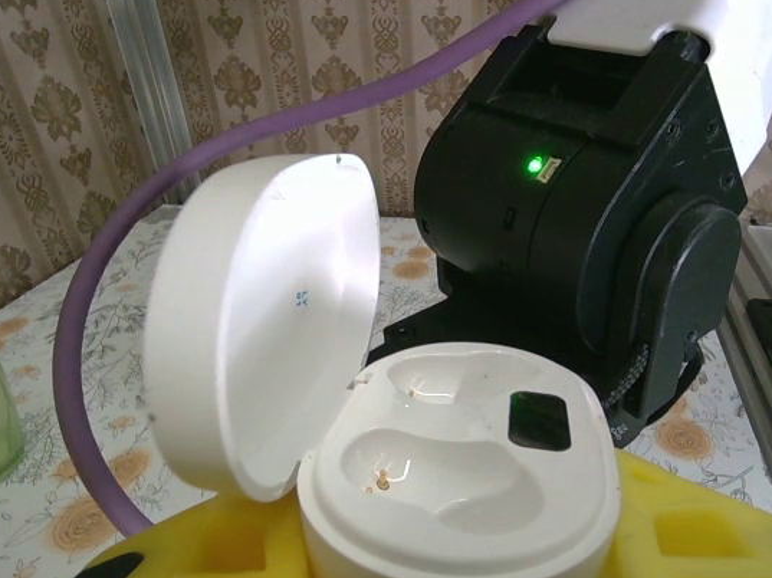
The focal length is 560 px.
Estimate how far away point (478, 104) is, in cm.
15.8
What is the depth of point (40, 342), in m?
0.514
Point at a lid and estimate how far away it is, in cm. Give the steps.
Pixel: (266, 283)
Endpoints: (225, 490), (292, 156)
Apparent size = √((292 - 225)² + (490 - 156)²) = 341 px
True size ≈ 4.9 cm
Depth = focal length × true size / apparent size = 560 × 4.9 / 341 = 8.0 cm
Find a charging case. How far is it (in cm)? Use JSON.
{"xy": [447, 466], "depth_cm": 7.9}
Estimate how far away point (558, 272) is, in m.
0.130
